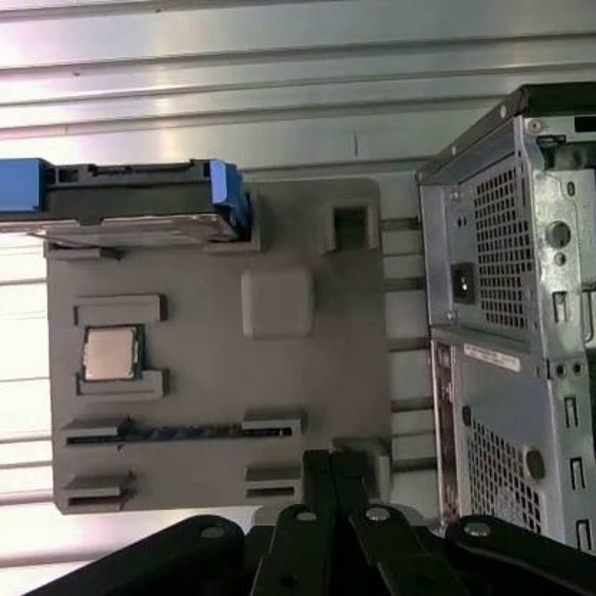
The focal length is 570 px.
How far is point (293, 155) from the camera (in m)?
0.38
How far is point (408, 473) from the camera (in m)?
0.37
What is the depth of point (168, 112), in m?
0.38
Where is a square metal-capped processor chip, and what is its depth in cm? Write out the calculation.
Pixel: (112, 348)
Edges: (84, 353), (138, 353)
Size in the image = 138 - 84 = 54 px
Real size ≈ 3.4 cm
Distance = focal length * real size / size in the image = 570 * 3.4 / 54 = 35.9 cm
